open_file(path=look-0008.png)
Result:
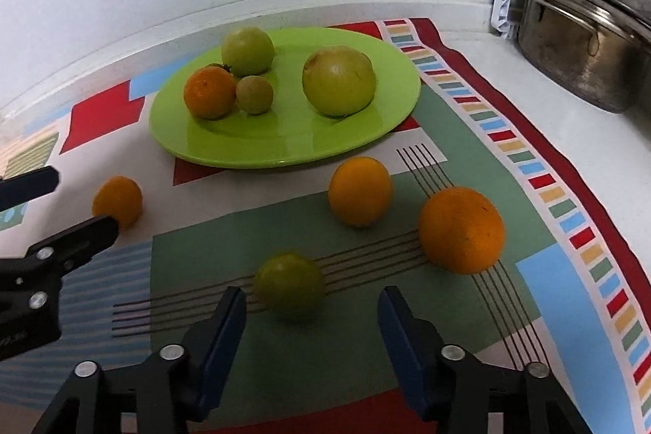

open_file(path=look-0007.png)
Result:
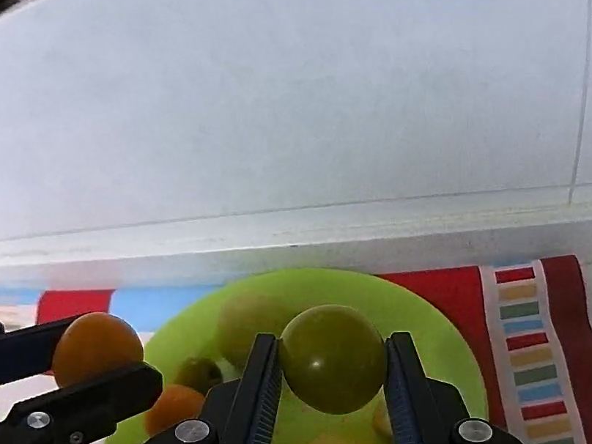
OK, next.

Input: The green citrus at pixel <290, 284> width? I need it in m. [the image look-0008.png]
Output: Edge to edge, the green citrus at pixel <290, 284> spans 0.028 m.
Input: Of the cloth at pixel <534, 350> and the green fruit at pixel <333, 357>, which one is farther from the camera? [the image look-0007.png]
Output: Of the green fruit at pixel <333, 357> and the cloth at pixel <534, 350>, the one farther from the camera is the cloth.
